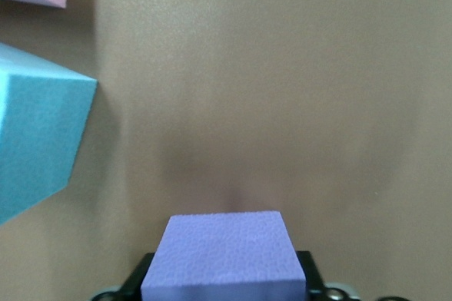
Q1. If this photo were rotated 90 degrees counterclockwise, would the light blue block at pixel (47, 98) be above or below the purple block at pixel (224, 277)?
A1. Below

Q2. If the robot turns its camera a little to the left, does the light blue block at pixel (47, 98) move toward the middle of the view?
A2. Yes

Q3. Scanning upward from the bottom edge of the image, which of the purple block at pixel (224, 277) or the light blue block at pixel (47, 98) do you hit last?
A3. The light blue block

